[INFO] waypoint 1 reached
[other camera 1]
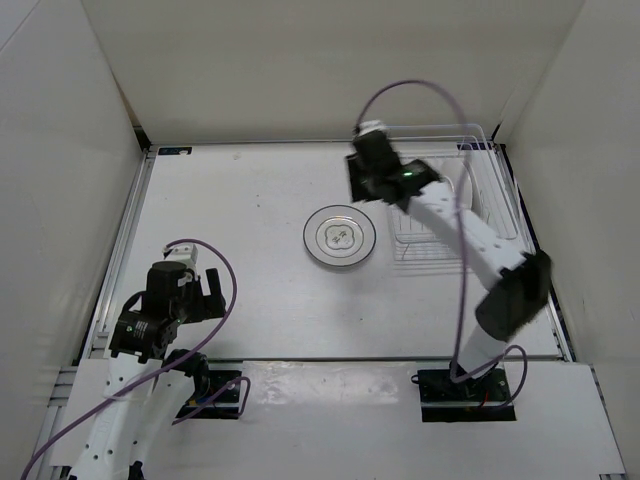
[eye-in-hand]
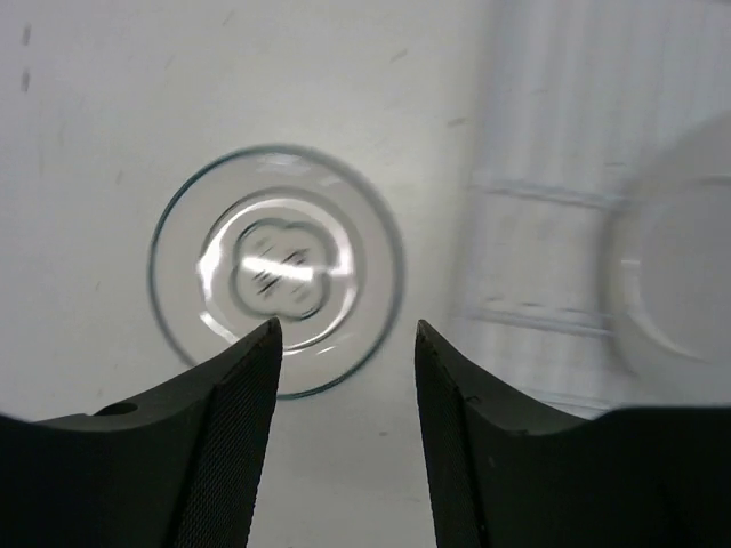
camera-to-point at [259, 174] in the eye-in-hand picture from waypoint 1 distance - 0.359 metres
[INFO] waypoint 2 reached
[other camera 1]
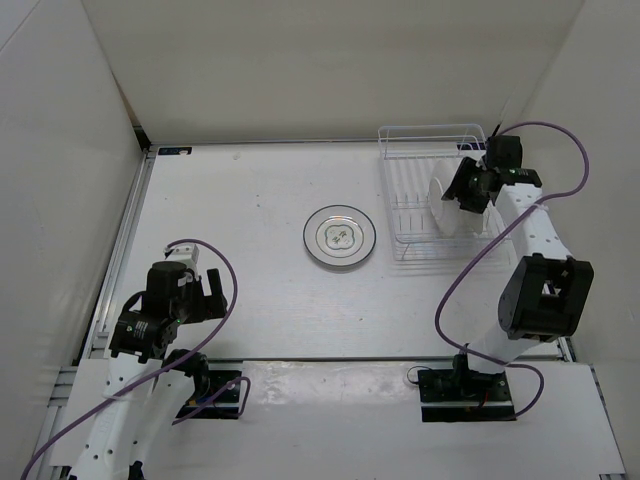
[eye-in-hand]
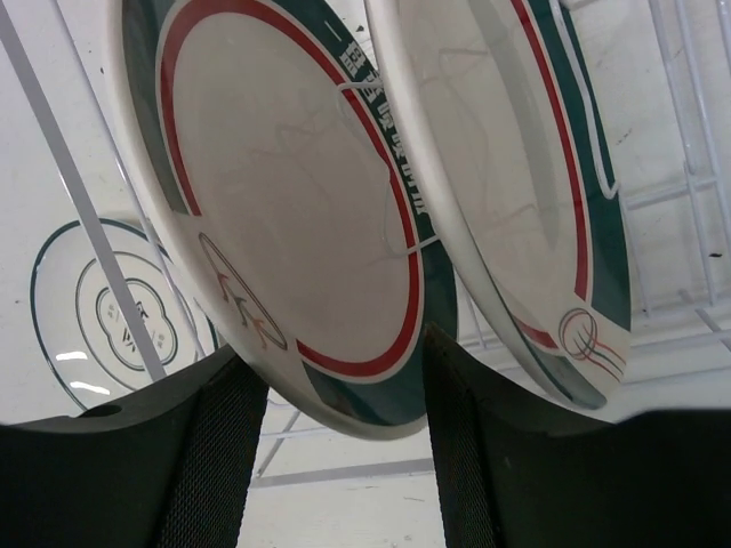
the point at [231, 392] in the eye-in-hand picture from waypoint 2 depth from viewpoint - 0.100 metres
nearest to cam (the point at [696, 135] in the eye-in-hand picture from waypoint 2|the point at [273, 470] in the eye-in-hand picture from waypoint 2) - the point at [696, 135] in the eye-in-hand picture from waypoint 2
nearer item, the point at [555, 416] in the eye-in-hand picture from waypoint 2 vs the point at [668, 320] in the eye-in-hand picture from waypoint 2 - the point at [555, 416] in the eye-in-hand picture from waypoint 2
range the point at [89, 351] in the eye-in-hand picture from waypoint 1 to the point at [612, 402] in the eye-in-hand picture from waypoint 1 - 0.441 metres
